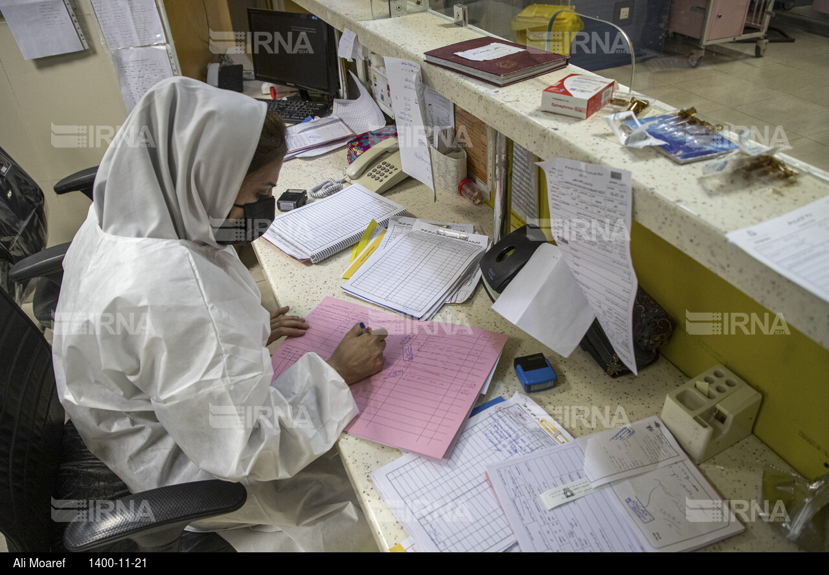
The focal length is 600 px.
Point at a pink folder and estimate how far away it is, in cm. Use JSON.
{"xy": [406, 375], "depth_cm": 93.7}
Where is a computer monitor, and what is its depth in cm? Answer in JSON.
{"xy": [293, 50], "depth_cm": 191.2}
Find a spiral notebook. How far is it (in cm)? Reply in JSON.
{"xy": [331, 224], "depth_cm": 128.9}
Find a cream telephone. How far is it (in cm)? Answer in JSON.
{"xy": [369, 171], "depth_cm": 145.9}
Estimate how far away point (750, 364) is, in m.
0.795
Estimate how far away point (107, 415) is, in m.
0.917
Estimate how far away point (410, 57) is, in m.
1.062
